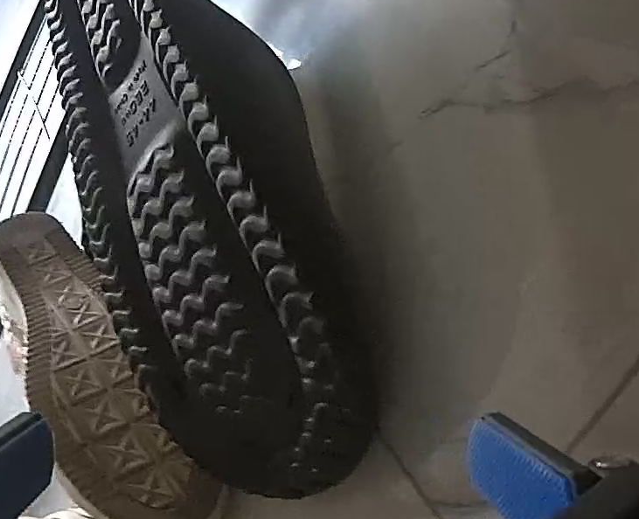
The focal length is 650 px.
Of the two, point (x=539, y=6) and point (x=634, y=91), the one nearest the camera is point (x=634, y=91).
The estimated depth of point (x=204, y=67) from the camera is 0.206 meters.
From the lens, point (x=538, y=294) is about 0.191 meters away.
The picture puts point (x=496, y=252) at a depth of 0.207 meters.
